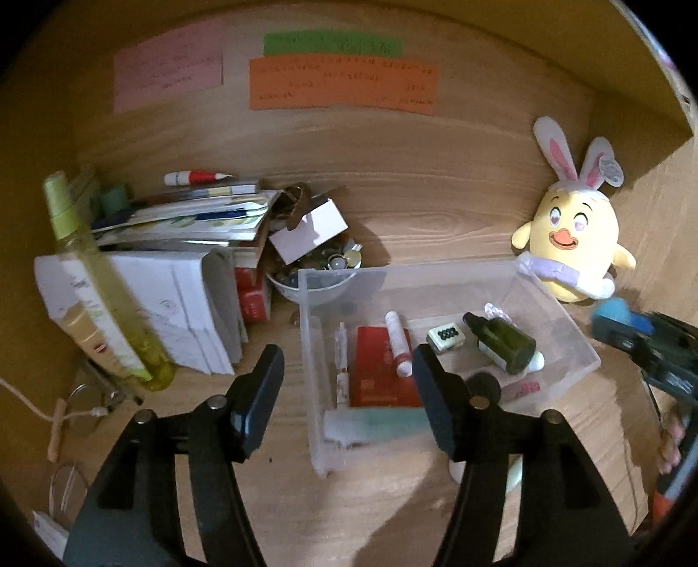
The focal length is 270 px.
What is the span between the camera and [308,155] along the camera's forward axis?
0.27 metres

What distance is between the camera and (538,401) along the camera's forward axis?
5.45 inches

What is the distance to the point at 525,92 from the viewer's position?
23.6cm

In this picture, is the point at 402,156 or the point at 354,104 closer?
the point at 354,104

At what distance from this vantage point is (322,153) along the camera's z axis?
10.81 inches

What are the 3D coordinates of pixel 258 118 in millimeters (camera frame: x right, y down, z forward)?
(-95, -174, 236)

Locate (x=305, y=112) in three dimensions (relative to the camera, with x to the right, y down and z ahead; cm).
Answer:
(-4.6, -17.9, 24.2)

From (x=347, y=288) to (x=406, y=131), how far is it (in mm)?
194

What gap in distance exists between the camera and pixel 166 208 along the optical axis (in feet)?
0.64

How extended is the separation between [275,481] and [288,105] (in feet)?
1.14

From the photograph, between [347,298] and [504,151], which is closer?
[347,298]

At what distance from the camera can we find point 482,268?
26.4cm

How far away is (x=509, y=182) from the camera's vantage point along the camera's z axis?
328 mm

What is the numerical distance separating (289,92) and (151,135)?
0.17m

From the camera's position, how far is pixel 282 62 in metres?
0.20

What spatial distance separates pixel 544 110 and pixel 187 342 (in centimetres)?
52.7

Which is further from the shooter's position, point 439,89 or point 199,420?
point 439,89

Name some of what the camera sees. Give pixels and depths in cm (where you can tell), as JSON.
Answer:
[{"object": "dark green dropper bottle", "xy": [501, 344], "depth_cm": 21.6}, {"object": "small white tile", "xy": [444, 338], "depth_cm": 25.3}, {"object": "clear plastic bin", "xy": [545, 297]}, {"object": "yellow plush chick", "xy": [575, 244], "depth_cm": 25.9}, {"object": "tin", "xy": [617, 315]}, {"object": "red booklet", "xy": [384, 371], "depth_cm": 21.7}]
